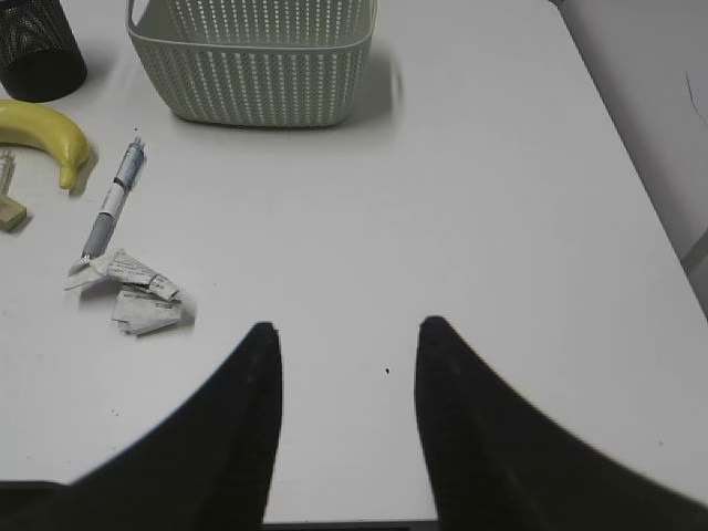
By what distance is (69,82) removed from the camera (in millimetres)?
526

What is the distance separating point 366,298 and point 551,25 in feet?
1.390

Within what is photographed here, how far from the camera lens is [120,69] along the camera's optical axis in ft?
1.822

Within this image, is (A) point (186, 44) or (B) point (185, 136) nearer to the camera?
(A) point (186, 44)

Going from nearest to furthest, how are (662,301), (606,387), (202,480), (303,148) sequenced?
(202,480) → (606,387) → (662,301) → (303,148)

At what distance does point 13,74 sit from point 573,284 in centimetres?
51.6

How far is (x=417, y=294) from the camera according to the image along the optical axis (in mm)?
392

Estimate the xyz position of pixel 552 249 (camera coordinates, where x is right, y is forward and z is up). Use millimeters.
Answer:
(152, 420, -3)

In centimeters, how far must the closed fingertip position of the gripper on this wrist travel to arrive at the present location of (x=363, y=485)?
22.2

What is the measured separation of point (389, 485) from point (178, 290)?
0.182 meters

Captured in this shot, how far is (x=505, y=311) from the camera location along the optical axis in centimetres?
38.5

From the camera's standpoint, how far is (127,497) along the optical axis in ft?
0.200

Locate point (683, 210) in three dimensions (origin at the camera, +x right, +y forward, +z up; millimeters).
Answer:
(267, 447, 28)

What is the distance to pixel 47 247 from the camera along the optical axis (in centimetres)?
41.3

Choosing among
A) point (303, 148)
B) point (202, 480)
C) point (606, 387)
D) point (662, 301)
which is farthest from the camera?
point (303, 148)

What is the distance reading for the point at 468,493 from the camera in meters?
0.080

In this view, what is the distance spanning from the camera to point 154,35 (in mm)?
489

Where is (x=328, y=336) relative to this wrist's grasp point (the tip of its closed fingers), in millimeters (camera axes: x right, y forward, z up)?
(-18, 249, -37)

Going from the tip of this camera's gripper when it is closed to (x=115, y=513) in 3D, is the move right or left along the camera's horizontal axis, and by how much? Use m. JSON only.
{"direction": "left", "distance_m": 0.024}

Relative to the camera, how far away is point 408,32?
0.607m

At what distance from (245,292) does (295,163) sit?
5.43 inches

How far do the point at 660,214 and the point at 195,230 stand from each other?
387 mm

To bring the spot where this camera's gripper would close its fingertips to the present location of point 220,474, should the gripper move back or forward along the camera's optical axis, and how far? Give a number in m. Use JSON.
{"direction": "back", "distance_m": 0.054}

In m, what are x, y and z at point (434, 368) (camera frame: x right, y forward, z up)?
(0.014, 0.101, -0.023)

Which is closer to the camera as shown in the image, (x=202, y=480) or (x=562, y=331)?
(x=202, y=480)

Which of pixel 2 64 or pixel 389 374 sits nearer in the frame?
pixel 389 374
